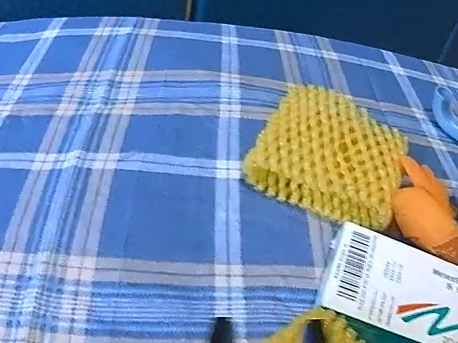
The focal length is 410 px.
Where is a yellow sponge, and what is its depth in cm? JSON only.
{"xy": [320, 156], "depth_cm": 21.5}
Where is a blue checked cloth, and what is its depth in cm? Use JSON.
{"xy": [44, 238], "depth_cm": 17.6}
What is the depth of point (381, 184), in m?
0.211
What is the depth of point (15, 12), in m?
0.322
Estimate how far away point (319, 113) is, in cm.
23.4
